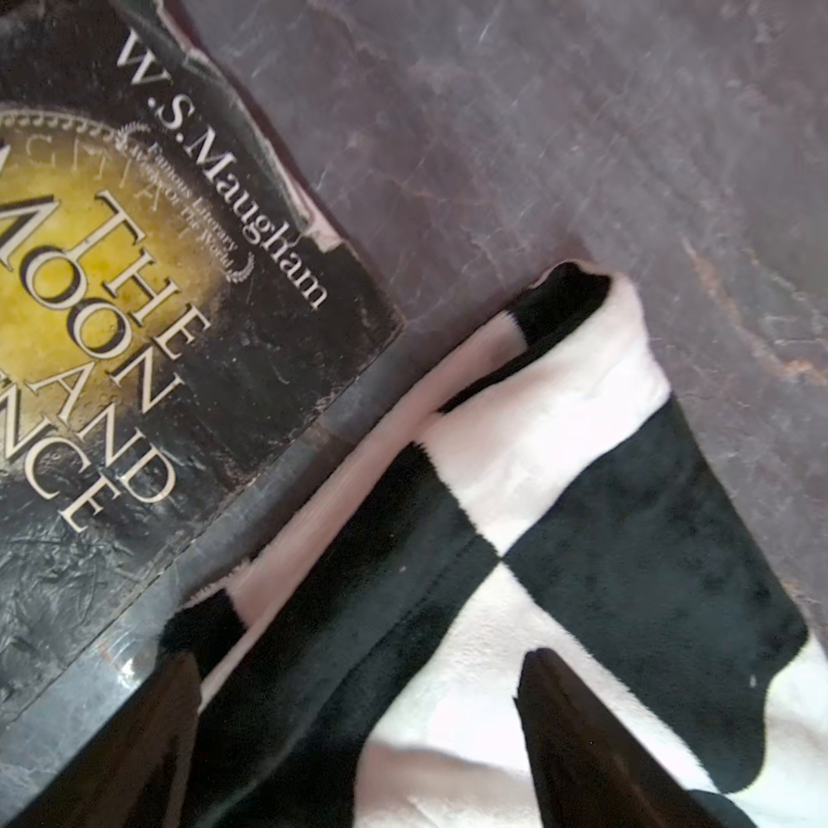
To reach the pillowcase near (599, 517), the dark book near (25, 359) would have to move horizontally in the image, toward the right.
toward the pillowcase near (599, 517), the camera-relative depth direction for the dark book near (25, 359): farther
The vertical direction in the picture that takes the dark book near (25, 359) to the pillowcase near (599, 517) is down.
